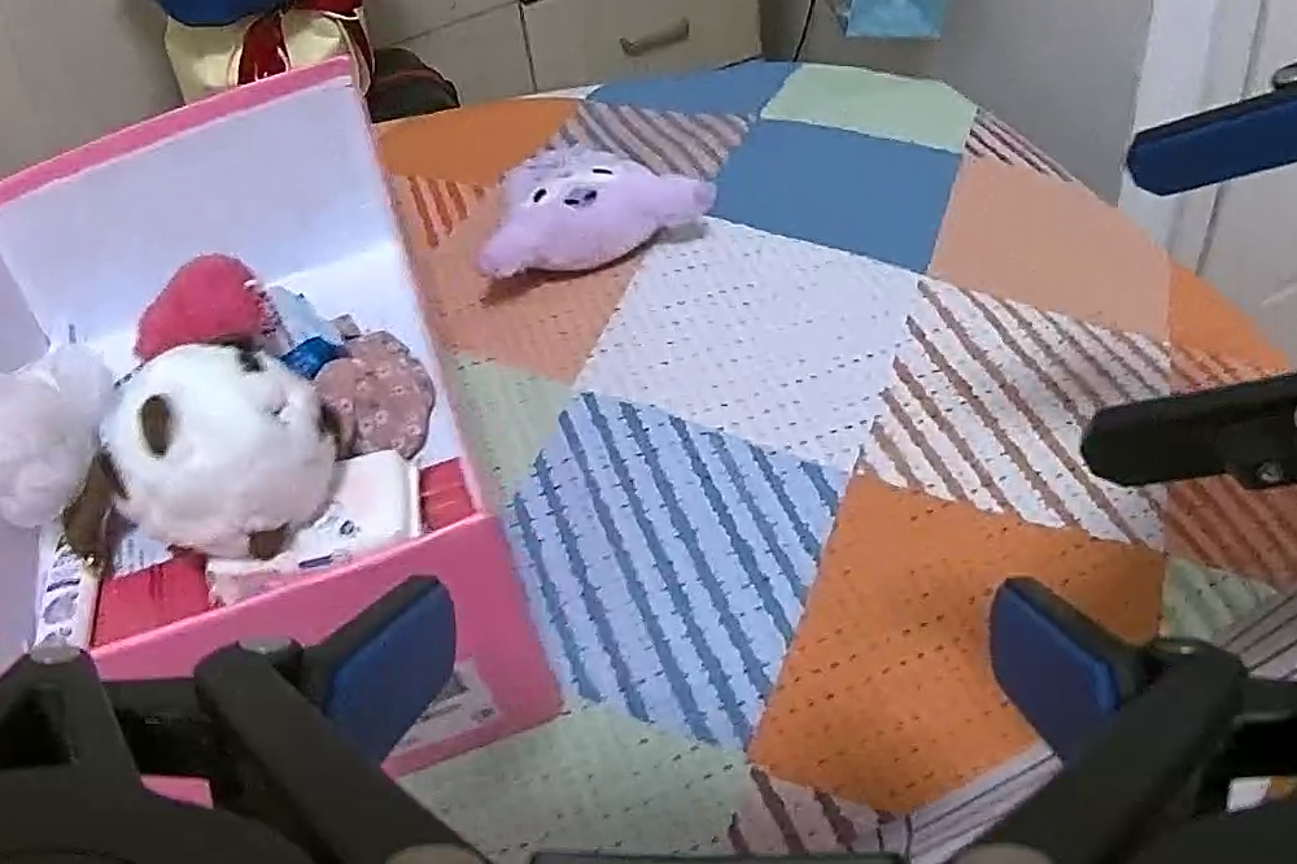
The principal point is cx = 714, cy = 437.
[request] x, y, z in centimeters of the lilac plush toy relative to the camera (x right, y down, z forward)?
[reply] (-6.2, -7.0, 43.3)
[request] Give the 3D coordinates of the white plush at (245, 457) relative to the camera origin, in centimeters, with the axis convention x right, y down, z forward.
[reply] (-15.0, 3.0, 28.5)
